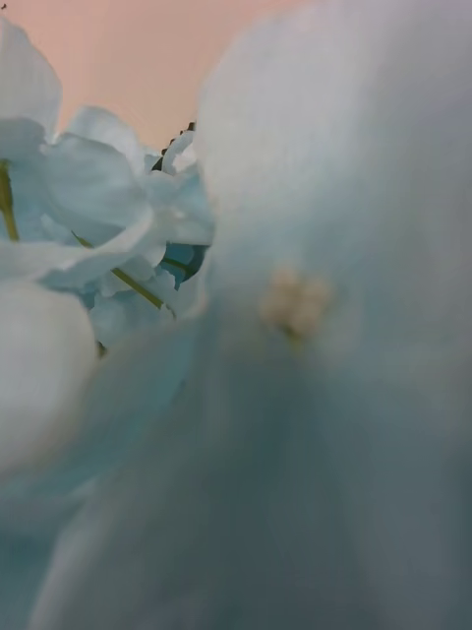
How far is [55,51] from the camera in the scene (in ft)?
0.462

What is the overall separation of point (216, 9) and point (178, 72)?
0.090ft

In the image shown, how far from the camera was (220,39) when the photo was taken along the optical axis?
13.6 centimetres

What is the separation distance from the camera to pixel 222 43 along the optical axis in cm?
13.6

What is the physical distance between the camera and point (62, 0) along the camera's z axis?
0.143 metres

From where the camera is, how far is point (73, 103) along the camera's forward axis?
13.8 centimetres

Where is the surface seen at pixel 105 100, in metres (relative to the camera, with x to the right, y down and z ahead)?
(-0.046, -0.077, 0.137)

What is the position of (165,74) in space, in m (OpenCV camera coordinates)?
(-0.024, -0.086, 0.137)

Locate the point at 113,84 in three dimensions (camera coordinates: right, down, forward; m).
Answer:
(-0.043, -0.083, 0.138)

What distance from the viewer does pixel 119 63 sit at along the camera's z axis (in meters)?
0.138

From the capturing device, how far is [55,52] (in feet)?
0.462

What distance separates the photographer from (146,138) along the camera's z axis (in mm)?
135

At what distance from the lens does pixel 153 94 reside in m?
0.136

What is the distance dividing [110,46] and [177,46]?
0.082 feet
